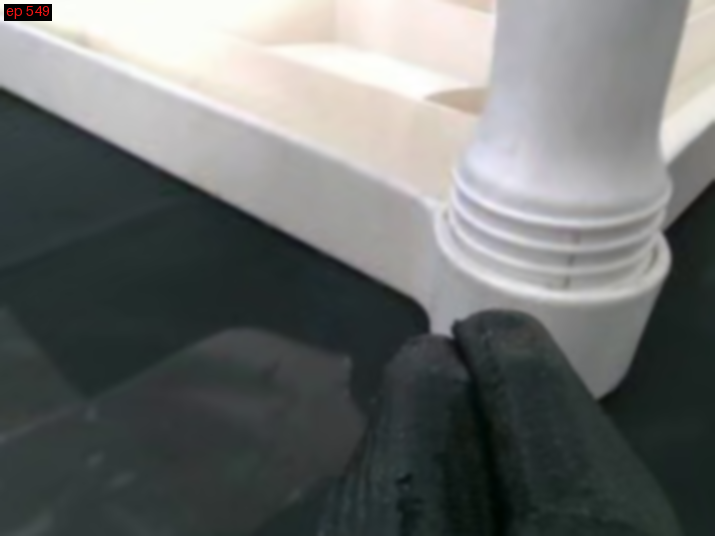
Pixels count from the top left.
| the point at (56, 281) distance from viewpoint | 19.7 centimeters. |
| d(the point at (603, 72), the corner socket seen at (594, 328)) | 5.1 centimeters. |
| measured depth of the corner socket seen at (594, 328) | 13.8 centimeters. |
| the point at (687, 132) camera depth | 20.8 centimeters. |
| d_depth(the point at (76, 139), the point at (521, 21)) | 15.0 centimeters. |
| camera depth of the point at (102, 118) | 25.9 centimeters. |
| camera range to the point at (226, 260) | 20.3 centimeters. |
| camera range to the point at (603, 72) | 11.4 centimeters. |
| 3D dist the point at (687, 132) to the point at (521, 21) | 11.7 centimeters. |
